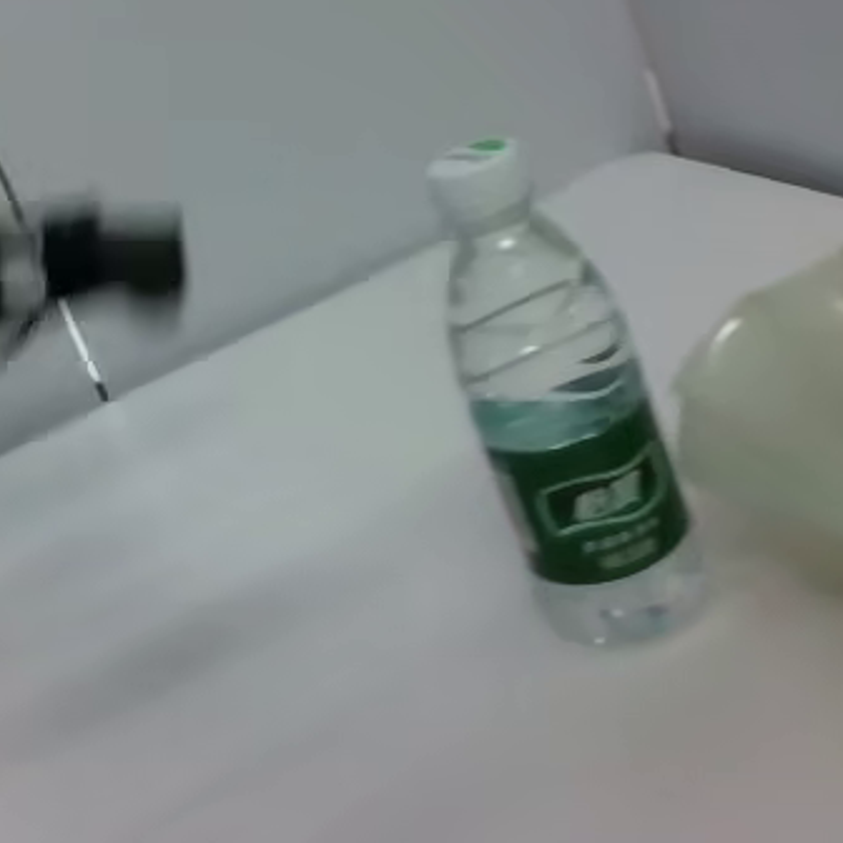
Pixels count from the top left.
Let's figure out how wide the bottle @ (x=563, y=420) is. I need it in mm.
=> 59
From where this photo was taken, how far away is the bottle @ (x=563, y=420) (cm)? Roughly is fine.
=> 50
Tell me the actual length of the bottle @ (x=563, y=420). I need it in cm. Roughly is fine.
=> 18
